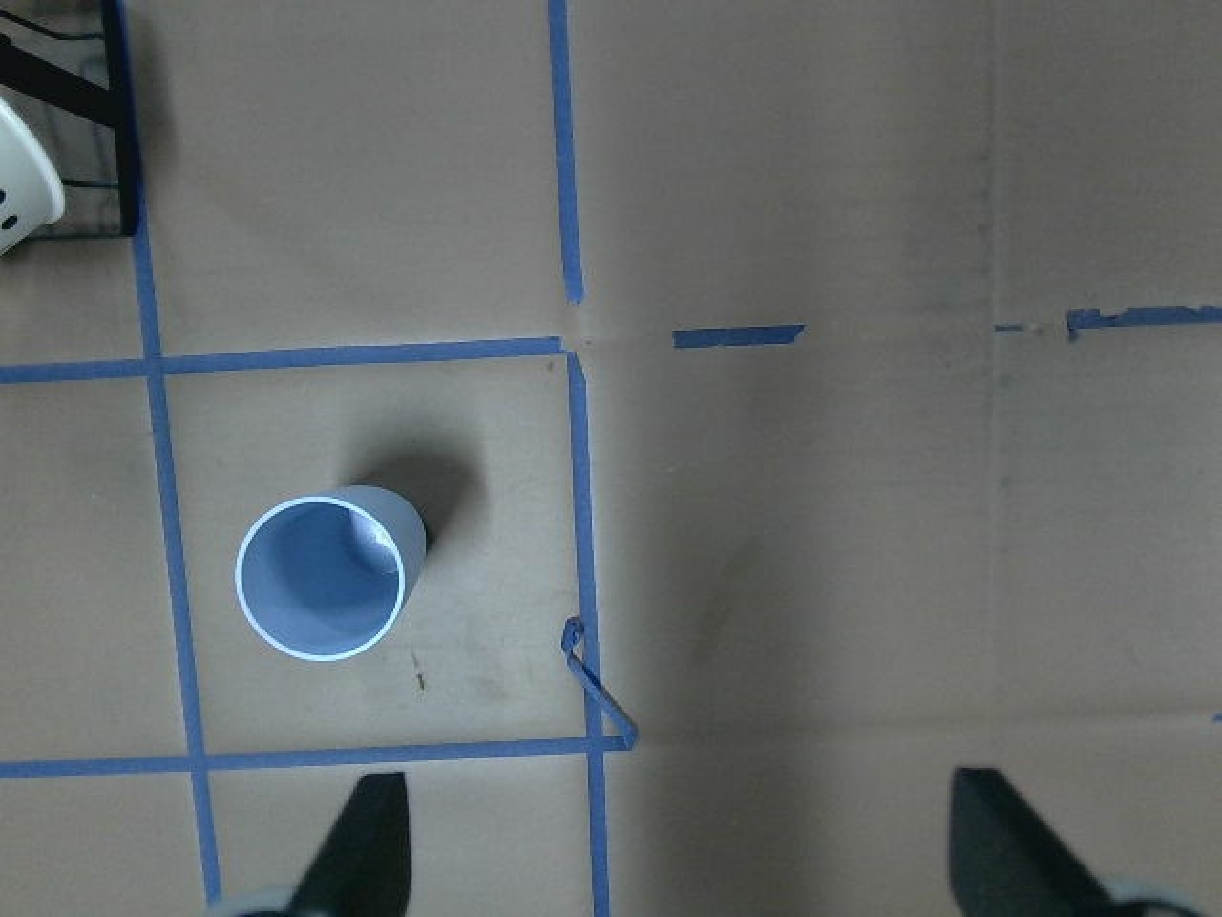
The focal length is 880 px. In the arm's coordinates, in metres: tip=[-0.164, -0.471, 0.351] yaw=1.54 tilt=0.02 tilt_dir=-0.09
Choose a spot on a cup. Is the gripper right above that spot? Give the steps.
Cup: at (329, 564)
Where the gripper would land: (638, 485)
Error right in the image ~ -0.173 m
Error up in the image ~ -0.040 m
Image right, in the arm's axes = (cos(yaw), sin(yaw)) = (cos(1.54), sin(1.54)) = (0.031, 1.000)
Image up, in the arm's axes = (-sin(yaw), cos(yaw)) = (-1.000, 0.031)
Move = error right * image right + error up * image up = -0.173 * (0.031, 1.000) + (-0.040) * (-1.000, 0.031) = (0.035, -0.174) m
Goal = tip + move = (-0.164, -0.471) + (0.035, -0.174) = (-0.129, -0.645) m
Distance to move = sqrt(0.035**2 + (-0.174)**2) = 0.177 m
Lined up (within 0.02 m)? 0.177 >= 0.02, so no
